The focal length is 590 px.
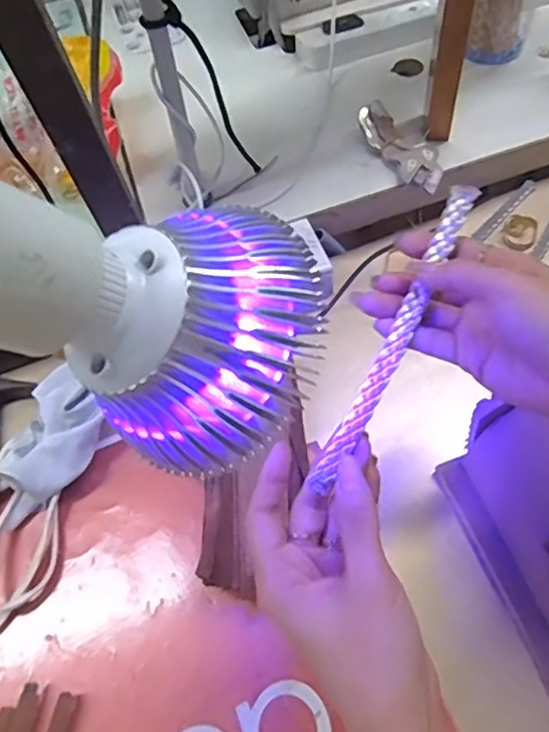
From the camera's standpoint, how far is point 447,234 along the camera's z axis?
32.9 centimetres

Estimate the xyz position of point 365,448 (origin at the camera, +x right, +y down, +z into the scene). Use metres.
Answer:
(0.049, 0.043, 0.314)

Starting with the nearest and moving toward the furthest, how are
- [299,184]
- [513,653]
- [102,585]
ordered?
[513,653]
[102,585]
[299,184]

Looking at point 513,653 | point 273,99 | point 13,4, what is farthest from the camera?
point 273,99

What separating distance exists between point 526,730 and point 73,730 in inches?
11.37

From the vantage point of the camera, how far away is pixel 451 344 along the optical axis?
1.049 ft

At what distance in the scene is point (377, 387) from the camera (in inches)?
12.25

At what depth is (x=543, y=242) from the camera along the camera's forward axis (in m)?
0.549

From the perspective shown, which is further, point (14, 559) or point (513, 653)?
point (14, 559)

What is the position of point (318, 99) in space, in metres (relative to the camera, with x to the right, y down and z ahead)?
(0.049, -0.294, 0.636)

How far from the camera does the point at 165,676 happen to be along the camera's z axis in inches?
16.37

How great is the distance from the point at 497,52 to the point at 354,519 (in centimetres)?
58.4

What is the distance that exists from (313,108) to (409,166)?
14.5 cm

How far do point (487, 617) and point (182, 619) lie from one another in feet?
0.697

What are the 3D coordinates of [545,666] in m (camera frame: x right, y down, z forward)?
(0.173, 0.191, 0.375)

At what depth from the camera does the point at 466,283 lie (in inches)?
11.38

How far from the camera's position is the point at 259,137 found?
2.030ft

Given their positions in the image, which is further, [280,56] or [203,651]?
[280,56]

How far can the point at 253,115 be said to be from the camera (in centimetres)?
63.8

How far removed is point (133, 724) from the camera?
15.89 inches

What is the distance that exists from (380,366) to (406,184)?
303mm

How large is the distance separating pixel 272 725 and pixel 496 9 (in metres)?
0.665
